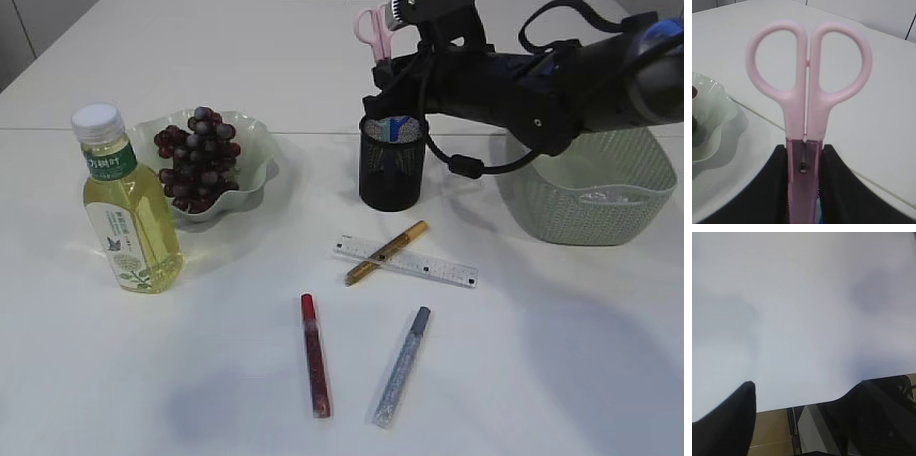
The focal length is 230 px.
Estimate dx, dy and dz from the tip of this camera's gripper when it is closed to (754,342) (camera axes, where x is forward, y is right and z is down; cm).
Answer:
(22.2, -7.6, -3.0)

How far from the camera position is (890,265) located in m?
0.360

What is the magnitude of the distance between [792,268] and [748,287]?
7.2cm

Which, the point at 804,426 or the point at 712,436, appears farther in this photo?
the point at 804,426

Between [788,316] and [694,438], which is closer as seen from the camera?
[694,438]

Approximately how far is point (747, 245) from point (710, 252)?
55 mm

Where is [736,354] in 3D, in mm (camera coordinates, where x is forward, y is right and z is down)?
(341, -101, 16)

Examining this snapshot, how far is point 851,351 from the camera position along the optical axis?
358mm

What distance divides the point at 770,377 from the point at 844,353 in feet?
0.395

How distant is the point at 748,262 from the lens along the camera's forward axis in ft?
1.108

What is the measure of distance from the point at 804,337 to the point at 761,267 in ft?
0.400

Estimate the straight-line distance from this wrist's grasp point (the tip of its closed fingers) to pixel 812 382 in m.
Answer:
0.235

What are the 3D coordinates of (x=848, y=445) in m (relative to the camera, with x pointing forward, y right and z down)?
(0.665, 0.125, 0.285)

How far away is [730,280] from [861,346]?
0.223 meters

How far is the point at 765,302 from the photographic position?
34.2 cm

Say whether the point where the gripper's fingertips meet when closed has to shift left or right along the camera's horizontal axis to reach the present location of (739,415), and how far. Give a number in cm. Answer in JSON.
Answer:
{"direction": "left", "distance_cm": 2.8}

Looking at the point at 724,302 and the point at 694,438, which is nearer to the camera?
the point at 694,438

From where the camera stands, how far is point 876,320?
36.0 centimetres

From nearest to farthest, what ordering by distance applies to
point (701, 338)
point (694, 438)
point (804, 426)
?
point (694, 438)
point (701, 338)
point (804, 426)

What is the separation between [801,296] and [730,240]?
0.131m

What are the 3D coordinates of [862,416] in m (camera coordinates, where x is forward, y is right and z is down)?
(0.111, 0.028, 0.034)

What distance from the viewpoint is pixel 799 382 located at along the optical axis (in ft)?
1.155

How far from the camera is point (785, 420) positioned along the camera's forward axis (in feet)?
3.645

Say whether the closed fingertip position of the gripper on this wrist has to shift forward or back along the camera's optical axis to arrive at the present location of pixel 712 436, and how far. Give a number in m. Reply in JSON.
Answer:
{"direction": "back", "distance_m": 0.049}

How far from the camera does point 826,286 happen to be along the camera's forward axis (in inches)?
13.81

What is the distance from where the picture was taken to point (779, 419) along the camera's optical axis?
1.108 m

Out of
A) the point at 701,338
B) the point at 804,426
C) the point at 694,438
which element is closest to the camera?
the point at 694,438
